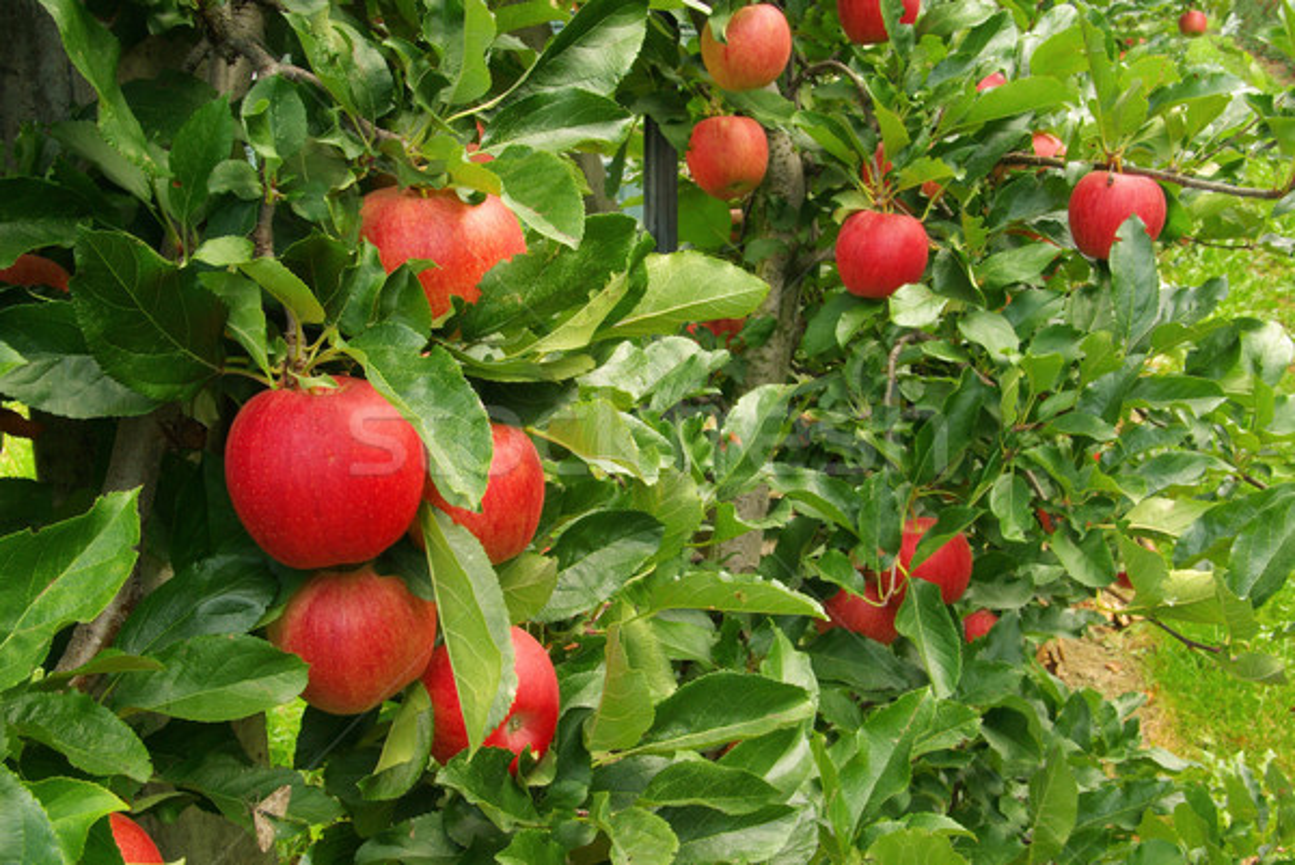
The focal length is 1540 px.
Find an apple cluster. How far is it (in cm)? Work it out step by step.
Position in the image: (896, 587)
Opposite edges: (821, 624), (972, 561)
Span in the image = sqrt((972 - 821)^2 + (624 - 561)^2) = 164 px
True span ≈ 11.6 cm
Depth = focal length * true span / span in the image = 1540 * 11.6 / 164 = 108.9 cm
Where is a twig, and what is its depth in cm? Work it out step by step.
Position in the image: (1157, 175)
Opposite edges: (1004, 156), (1289, 193)
Span in the image = sqrt((1289 - 1004)^2 + (193 - 156)^2) = 287 px
True span ≈ 23.1 cm
Depth = focal length * true span / span in the image = 1540 * 23.1 / 287 = 124.0 cm
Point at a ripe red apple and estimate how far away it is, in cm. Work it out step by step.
Position in the image: (324, 473)
Opposite edges: (225, 460), (421, 486)
Span in the image = sqrt((421 - 225)^2 + (486 - 460)^2) = 198 px
True span ≈ 8.0 cm
Depth = focal length * true span / span in the image = 1540 * 8.0 / 198 = 62.2 cm
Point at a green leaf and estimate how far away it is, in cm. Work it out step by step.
Position in the image: (471, 624)
Opposite edges: (443, 512), (493, 728)
Span in the image = sqrt((493 - 443)^2 + (728 - 512)^2) = 222 px
True span ≈ 9.0 cm
Depth = focal length * true span / span in the image = 1540 * 9.0 / 222 = 62.4 cm
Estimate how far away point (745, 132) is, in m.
1.295
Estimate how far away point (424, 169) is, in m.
0.676
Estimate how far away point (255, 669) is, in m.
0.635
